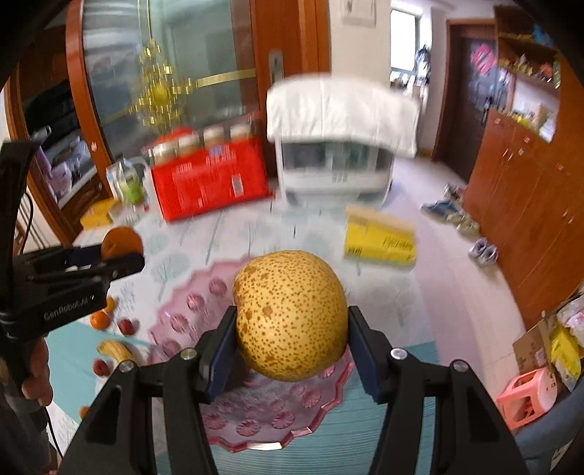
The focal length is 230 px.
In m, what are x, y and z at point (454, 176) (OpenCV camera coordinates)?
(2.046, -0.948, 2.172)

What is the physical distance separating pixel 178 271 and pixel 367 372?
437 mm

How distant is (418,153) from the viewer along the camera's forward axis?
258.6 centimetres

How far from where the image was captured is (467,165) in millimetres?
1951

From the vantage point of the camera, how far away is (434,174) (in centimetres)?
219.1

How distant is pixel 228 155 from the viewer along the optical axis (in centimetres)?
47.9

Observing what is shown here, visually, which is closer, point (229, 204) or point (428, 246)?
point (428, 246)

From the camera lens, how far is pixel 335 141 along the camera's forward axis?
40.0 centimetres

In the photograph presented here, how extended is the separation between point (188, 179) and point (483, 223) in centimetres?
211.4

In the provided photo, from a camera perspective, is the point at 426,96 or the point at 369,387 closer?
the point at 369,387

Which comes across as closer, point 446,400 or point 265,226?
point 446,400

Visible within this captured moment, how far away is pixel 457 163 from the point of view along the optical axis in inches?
84.39

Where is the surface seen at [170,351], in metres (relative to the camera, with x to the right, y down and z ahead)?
(-0.174, 0.142, 0.260)

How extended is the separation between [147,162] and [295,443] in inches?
28.42

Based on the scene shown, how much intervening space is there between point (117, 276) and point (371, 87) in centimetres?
48.8

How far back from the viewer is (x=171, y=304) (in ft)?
0.969

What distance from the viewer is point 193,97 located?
1.587 ft

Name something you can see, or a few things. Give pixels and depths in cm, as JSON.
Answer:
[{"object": "pink dish", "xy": [255, 424], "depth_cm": 20.0}, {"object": "speckled yellow pear", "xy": [289, 316], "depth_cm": 9.2}]
